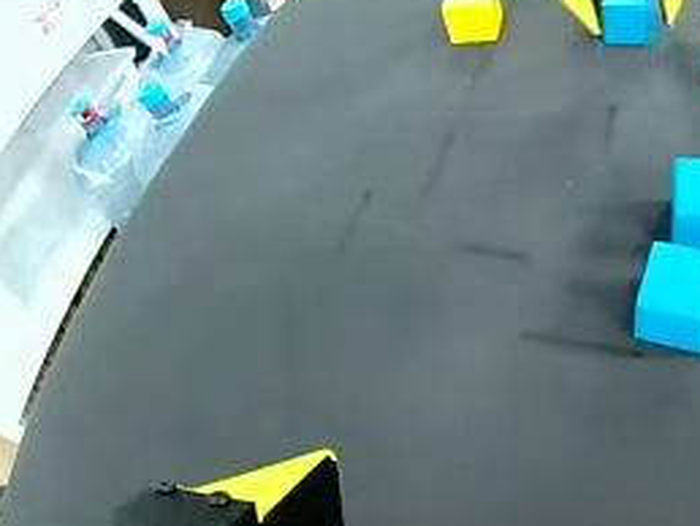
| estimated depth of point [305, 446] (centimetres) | 24.1 |
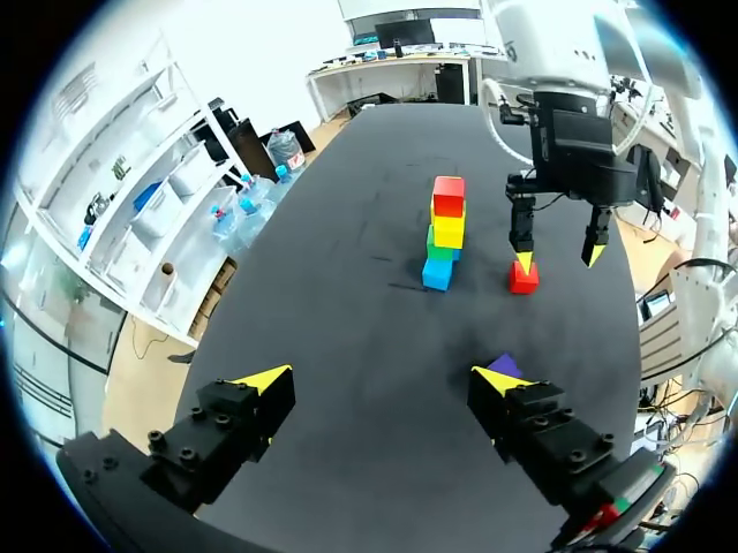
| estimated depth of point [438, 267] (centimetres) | 27.8 |
